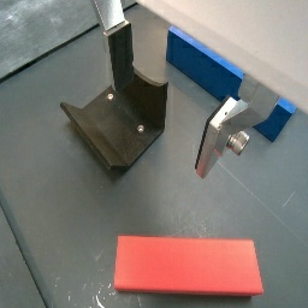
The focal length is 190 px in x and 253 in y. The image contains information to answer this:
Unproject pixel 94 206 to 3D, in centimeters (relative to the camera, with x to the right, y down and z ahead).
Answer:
(-7.4, 5.2, 24.9)

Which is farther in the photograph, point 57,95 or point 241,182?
point 57,95

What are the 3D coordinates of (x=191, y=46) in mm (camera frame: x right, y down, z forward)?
(72, -140, 324)

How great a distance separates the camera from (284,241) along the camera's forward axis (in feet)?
0.76

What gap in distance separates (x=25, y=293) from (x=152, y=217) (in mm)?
148

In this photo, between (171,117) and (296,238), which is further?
(171,117)

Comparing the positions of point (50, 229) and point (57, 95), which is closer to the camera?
point (50, 229)

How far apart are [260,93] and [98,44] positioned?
1.301 feet

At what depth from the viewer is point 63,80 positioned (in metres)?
0.35

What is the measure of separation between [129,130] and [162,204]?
0.10 metres

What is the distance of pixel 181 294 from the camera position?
0.21 meters

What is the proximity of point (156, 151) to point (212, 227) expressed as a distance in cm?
11.2

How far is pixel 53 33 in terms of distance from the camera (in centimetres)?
38.6

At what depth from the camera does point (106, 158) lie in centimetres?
23.9

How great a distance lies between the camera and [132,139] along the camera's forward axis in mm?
288

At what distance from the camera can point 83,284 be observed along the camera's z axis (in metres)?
0.21

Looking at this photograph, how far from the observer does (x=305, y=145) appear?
295mm
